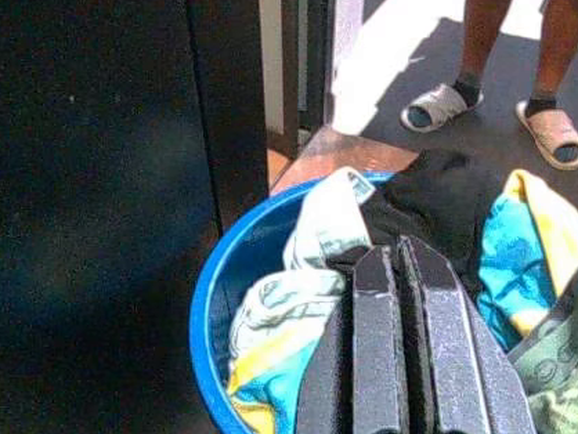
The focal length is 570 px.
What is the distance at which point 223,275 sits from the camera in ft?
1.434

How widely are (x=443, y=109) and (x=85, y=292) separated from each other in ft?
3.967

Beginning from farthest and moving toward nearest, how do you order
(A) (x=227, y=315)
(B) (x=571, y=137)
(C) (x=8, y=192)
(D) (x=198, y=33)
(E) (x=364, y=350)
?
(B) (x=571, y=137)
(A) (x=227, y=315)
(D) (x=198, y=33)
(C) (x=8, y=192)
(E) (x=364, y=350)

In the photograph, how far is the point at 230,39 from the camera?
42.6cm

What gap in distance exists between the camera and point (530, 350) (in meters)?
0.348

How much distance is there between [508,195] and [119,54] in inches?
12.97

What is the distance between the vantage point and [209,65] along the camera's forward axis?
407 mm

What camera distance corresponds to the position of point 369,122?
4.707 feet

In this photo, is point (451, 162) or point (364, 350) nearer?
point (364, 350)

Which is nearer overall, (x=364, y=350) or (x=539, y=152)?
(x=364, y=350)

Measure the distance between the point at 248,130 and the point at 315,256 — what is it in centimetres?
14.2

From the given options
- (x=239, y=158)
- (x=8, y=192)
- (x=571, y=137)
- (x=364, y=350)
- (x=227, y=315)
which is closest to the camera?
(x=364, y=350)

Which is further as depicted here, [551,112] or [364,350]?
[551,112]

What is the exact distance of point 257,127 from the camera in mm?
533

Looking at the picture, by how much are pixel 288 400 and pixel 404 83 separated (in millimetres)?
1321

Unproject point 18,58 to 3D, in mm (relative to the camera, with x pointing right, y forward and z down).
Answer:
(-117, 249, -69)

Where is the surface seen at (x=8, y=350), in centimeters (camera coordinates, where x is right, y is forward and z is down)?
(-14.4, 30.3, 6.9)

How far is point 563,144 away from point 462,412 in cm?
139.8

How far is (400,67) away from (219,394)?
142.1cm

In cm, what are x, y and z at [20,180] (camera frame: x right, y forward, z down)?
(-12.7, 27.3, -1.7)

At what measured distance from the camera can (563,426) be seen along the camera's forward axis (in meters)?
0.279

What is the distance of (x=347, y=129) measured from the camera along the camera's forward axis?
1.411 meters

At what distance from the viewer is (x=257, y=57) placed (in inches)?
19.18
